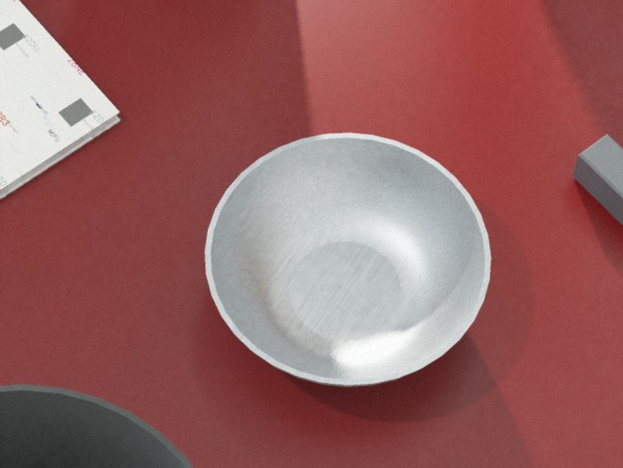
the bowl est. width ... 149 mm
